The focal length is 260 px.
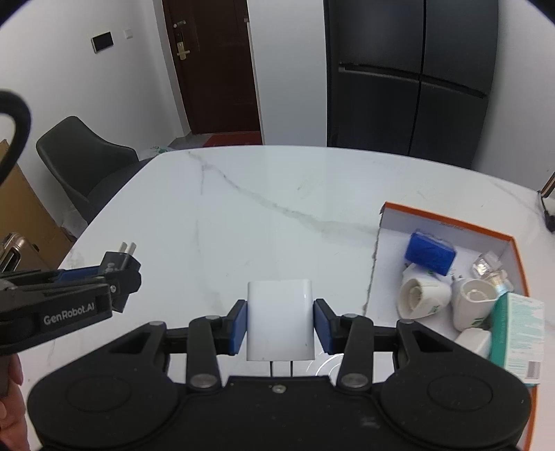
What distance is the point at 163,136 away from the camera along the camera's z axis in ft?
6.772

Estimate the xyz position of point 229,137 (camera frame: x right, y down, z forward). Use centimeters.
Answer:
(-46.0, -99.2, 222.8)

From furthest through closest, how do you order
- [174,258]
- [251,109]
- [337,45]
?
[251,109]
[337,45]
[174,258]

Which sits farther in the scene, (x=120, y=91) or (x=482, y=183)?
(x=120, y=91)

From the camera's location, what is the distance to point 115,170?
118.3 centimetres

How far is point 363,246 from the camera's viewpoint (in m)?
0.357

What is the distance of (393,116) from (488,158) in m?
0.589

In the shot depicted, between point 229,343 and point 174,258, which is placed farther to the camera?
point 174,258

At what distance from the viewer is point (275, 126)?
1.260m

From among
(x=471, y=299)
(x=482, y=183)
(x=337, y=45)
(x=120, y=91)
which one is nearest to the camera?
(x=471, y=299)

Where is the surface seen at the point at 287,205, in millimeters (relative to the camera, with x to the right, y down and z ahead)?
(12, -65, 429)

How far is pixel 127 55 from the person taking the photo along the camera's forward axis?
4.396 ft

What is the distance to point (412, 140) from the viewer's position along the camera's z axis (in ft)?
3.773

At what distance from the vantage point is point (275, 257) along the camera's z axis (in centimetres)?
35.6

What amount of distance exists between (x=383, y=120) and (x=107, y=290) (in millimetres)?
1345

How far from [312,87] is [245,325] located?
49.04 inches

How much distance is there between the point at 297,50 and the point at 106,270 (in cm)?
120.8

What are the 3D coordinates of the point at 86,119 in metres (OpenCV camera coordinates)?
(-1.275, -0.831, 1.207)

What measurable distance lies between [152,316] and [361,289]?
27.2 cm

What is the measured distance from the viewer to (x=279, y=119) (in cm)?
122.6

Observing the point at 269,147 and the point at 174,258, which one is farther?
the point at 269,147

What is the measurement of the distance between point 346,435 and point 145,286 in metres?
0.364

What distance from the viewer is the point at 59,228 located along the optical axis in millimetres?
1088
